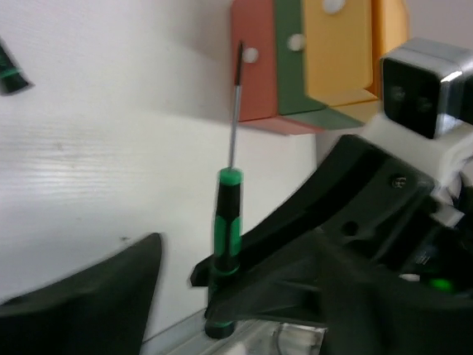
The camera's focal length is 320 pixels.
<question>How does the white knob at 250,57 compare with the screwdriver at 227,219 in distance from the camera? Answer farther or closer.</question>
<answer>farther</answer>
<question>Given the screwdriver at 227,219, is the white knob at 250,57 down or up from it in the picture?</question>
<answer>up</answer>
